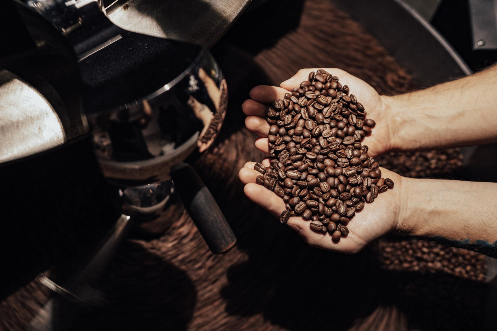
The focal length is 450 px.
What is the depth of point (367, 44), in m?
0.735
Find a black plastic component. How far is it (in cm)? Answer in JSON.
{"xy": [203, 208], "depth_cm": 45.3}
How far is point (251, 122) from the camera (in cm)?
54.1
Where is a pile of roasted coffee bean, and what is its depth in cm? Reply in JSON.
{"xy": [321, 155], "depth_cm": 52.4}
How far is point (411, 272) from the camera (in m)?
0.576
